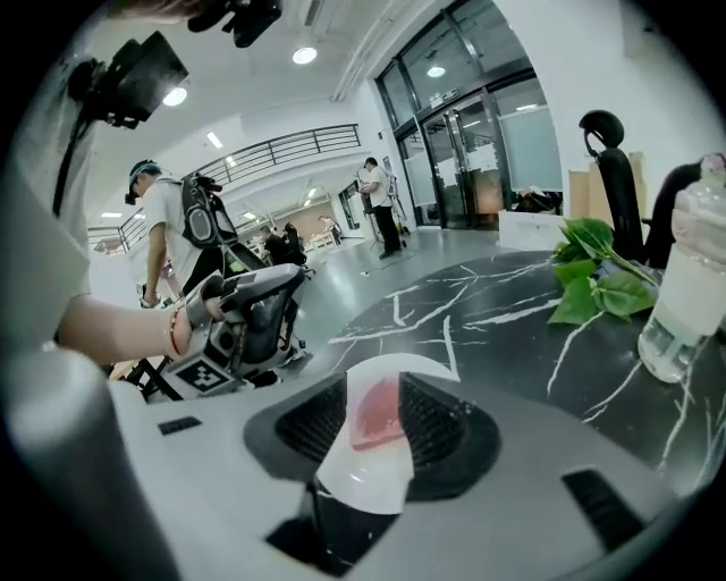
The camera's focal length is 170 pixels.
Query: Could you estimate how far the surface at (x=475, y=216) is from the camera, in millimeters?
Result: 2988
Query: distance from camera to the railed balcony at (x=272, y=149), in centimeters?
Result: 346.5
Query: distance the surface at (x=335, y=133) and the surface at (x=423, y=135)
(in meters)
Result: 2.585
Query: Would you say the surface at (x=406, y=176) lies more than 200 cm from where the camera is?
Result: Yes.
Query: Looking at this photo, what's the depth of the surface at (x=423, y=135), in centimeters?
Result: 290.3
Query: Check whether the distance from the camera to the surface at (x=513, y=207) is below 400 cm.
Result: Yes.
